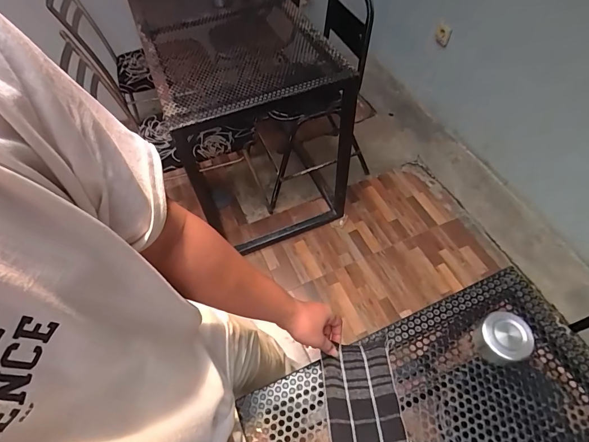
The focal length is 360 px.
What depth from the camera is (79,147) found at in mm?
238

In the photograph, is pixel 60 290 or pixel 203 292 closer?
pixel 60 290

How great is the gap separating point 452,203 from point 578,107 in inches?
25.08

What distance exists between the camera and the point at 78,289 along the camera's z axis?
23.2cm

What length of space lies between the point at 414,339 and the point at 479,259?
40.74 inches

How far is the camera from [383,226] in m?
1.64

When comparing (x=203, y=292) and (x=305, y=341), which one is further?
(x=305, y=341)

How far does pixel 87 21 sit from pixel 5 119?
1817mm

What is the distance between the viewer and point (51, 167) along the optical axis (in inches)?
8.82

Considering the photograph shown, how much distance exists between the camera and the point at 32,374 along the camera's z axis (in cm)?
20.5

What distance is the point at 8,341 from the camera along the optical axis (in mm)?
190

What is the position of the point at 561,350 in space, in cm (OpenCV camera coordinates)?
(46.5, 22.6, 62.0)

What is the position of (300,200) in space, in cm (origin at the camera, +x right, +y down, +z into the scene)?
(3.0, -9.8, 169.9)

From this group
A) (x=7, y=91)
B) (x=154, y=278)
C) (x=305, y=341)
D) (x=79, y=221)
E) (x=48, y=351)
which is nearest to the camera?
(x=7, y=91)

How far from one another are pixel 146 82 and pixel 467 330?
160.6 cm

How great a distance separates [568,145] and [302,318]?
170.2 cm

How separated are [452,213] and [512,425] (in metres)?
1.20

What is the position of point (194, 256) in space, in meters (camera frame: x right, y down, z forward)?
(-0.114, 0.041, 0.404)

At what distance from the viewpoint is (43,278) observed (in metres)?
0.21

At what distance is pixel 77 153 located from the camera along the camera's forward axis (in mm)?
237

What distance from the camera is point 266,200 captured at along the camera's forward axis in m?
1.68

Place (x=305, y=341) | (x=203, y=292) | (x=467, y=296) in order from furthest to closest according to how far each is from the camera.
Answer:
1. (x=467, y=296)
2. (x=305, y=341)
3. (x=203, y=292)

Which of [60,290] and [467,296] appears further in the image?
[467,296]
